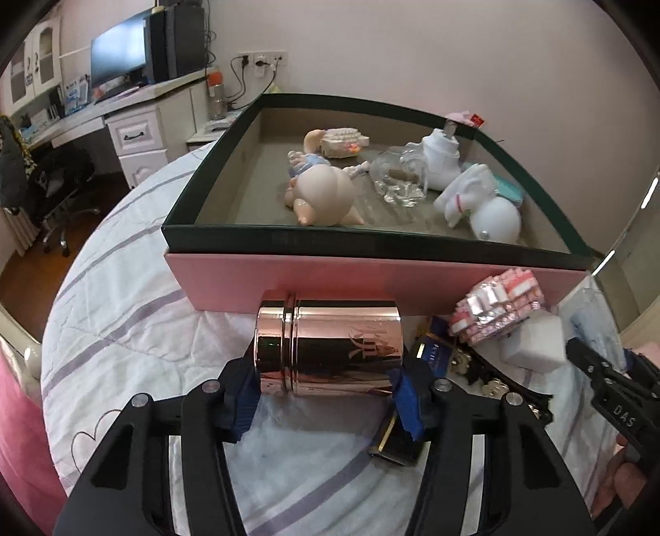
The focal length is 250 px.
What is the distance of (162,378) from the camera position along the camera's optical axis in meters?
0.099

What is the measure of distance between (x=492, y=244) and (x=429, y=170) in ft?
0.412

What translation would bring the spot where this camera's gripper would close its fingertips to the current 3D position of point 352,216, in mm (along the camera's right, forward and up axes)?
(19, 31, 70)

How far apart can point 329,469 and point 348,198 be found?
0.484 feet

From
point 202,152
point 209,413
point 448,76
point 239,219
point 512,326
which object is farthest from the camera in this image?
point 448,76

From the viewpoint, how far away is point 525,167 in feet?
3.816

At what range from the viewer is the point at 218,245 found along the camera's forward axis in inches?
3.68

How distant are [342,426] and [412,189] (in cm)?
17.5

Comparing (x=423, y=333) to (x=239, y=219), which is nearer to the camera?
(x=423, y=333)

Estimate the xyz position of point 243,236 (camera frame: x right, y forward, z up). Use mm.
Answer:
(-30, 91, 13)

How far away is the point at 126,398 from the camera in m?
0.087

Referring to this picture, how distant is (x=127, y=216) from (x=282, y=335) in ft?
0.613

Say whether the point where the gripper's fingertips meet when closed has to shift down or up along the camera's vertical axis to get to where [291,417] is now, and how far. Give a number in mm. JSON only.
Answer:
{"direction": "down", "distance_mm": 30}

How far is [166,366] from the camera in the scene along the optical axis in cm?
10.3

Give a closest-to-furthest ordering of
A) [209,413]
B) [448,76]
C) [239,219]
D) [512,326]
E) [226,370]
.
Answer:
[209,413] → [226,370] → [512,326] → [239,219] → [448,76]

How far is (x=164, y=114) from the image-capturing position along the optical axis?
683 millimetres

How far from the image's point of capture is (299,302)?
0.100m

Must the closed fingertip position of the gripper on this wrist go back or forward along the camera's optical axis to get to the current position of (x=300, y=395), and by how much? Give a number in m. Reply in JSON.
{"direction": "back", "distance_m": 0.035}

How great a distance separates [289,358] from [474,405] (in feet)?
0.227

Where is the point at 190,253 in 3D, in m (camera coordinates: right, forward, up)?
(-0.055, 0.096, 0.008)

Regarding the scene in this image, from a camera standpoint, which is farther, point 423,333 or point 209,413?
point 423,333

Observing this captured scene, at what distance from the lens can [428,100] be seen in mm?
1010

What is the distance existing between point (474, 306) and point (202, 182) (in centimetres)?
14.7

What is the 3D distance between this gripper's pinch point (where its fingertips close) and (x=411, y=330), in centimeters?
4.9

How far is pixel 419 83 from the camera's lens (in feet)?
3.095

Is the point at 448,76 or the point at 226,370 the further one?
the point at 448,76

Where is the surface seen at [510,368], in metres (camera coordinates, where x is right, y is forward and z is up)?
(0.116, 0.118, -0.060)
